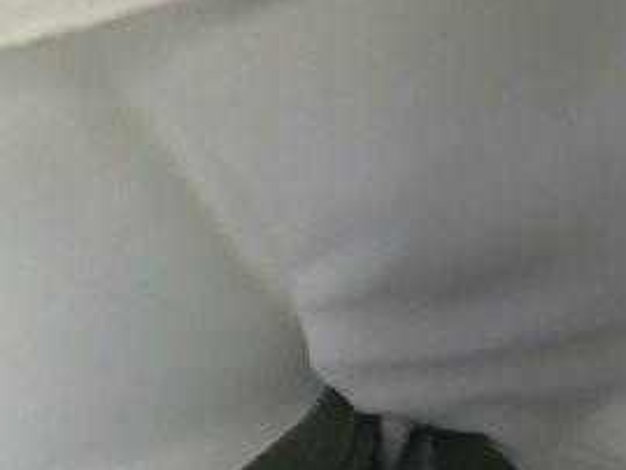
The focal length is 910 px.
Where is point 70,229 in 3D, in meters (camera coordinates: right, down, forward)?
(-0.048, -0.001, 0.191)

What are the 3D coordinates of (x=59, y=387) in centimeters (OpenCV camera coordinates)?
(-5.2, 3.2, 19.7)

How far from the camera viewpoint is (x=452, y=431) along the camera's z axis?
0.343 ft

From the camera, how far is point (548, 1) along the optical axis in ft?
0.480

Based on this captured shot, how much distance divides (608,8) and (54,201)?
0.373ft

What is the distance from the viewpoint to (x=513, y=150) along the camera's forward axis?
0.145 meters

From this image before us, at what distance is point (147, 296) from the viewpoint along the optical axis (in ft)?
0.622

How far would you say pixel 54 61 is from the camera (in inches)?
7.30

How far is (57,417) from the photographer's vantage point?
198 millimetres

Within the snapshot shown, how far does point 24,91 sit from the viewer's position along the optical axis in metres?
0.189

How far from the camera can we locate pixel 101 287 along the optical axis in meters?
0.192

